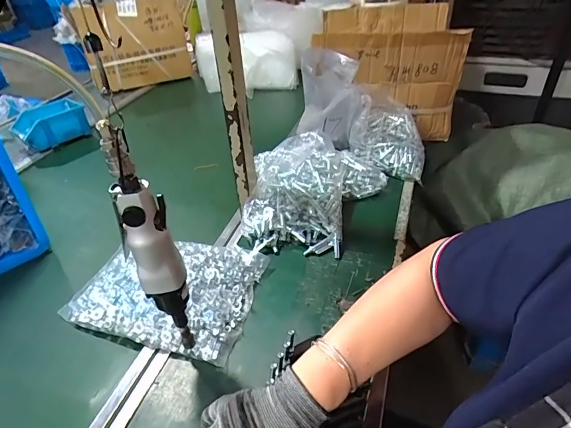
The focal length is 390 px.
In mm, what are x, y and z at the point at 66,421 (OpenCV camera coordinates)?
(-273, 259, 478)

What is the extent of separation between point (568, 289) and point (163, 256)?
355mm

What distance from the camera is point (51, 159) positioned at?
1030 mm

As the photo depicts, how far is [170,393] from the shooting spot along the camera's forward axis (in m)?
0.494

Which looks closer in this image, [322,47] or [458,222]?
[322,47]

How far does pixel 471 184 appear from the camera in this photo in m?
1.144

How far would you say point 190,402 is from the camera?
1.587ft

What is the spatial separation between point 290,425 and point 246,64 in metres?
1.144

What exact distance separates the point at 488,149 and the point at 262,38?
79.0 cm

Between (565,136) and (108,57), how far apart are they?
4.817ft

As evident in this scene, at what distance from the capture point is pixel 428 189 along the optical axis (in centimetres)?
120.1

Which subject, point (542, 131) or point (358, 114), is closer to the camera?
point (358, 114)

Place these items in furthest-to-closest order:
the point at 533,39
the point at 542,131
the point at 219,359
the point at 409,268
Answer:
1. the point at 533,39
2. the point at 542,131
3. the point at 219,359
4. the point at 409,268

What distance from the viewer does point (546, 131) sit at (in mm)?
1103

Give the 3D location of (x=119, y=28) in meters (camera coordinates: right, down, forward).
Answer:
(-0.573, -0.640, 1.310)

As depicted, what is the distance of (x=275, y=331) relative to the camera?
1.840 ft

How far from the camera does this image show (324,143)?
824 millimetres

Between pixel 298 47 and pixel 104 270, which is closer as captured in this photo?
pixel 104 270

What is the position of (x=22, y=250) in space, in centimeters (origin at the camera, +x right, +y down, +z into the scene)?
(-47.8, 6.7, 69.1)

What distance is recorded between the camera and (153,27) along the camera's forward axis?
4.438 ft

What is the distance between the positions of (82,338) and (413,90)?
829 mm

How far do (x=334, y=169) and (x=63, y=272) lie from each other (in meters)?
0.542

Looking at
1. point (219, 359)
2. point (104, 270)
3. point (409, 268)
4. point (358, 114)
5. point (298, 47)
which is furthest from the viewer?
point (298, 47)
